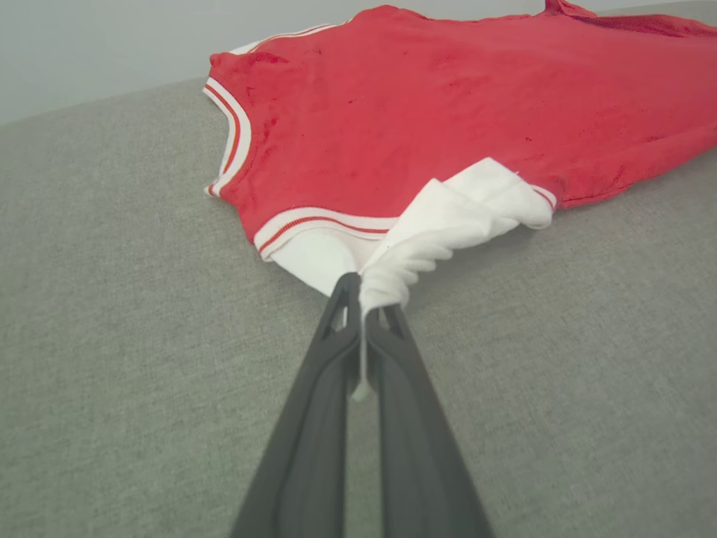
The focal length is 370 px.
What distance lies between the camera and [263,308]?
0.630 feet

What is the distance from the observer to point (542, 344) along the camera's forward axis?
6.92 inches

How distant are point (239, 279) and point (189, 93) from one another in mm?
225

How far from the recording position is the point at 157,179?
0.25 metres

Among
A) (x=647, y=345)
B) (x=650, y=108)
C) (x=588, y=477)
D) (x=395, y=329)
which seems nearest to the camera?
(x=395, y=329)

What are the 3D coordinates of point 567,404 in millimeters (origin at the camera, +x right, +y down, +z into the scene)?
(95, 62, 162)

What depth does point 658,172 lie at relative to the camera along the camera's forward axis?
227mm

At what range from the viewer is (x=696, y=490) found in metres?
0.14

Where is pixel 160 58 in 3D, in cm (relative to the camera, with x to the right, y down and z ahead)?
(-27.2, -29.0, 49.8)

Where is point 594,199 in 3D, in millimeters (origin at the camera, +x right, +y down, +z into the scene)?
(148, -44, 219)

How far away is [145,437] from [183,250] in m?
0.10

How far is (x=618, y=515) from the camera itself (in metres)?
0.14

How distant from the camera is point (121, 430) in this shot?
165 mm

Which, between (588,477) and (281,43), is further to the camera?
(281,43)

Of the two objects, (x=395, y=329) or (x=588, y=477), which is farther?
(x=588, y=477)

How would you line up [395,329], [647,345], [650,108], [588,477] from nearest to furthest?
1. [395,329]
2. [588,477]
3. [647,345]
4. [650,108]

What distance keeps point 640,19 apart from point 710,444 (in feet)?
1.41

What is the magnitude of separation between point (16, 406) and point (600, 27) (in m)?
0.54

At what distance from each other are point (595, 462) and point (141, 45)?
63.7 cm

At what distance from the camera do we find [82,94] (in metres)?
0.51

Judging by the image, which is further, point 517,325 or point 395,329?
point 517,325

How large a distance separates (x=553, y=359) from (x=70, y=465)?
221 mm

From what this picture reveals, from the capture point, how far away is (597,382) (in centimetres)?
16.6
